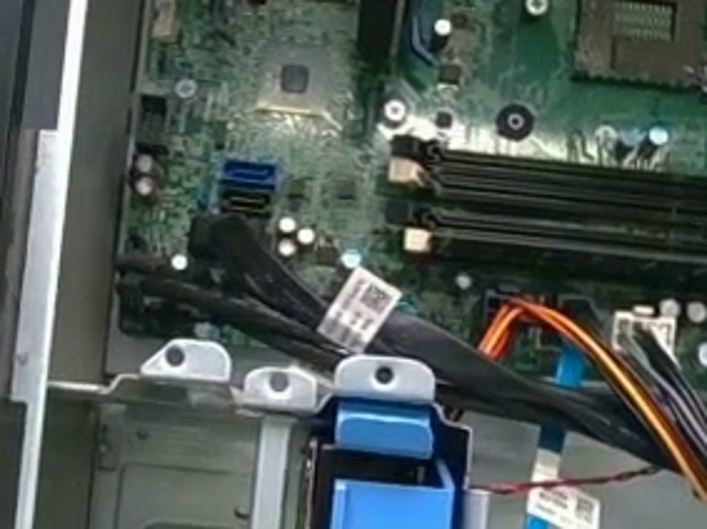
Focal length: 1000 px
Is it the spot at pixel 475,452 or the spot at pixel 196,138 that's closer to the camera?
the spot at pixel 475,452
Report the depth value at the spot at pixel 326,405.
6.7 in
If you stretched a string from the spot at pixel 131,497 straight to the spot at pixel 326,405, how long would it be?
6.6 in
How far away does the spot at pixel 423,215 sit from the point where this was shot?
12.0 in
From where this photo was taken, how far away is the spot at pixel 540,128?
12.9 in
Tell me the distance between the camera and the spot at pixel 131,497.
12.4 in
